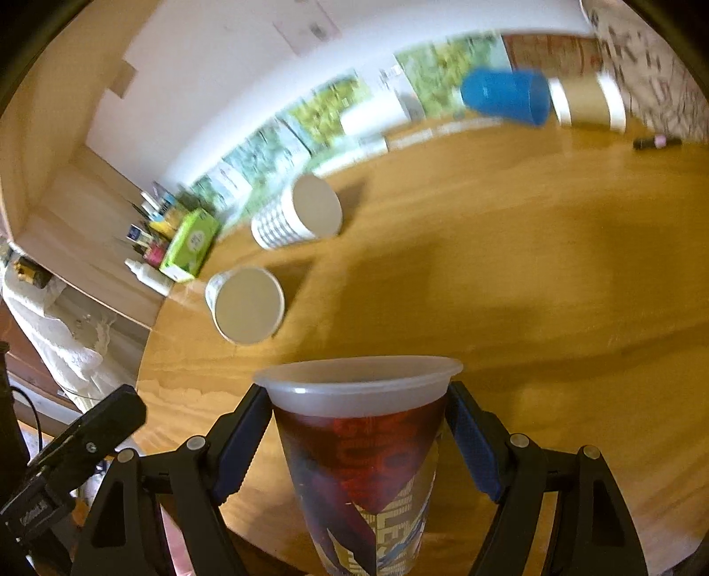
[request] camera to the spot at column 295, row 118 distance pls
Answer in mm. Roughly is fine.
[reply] 353 mm
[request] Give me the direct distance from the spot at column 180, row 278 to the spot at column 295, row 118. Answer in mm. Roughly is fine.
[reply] 370 mm
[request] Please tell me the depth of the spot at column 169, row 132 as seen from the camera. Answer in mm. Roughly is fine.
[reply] 348 mm
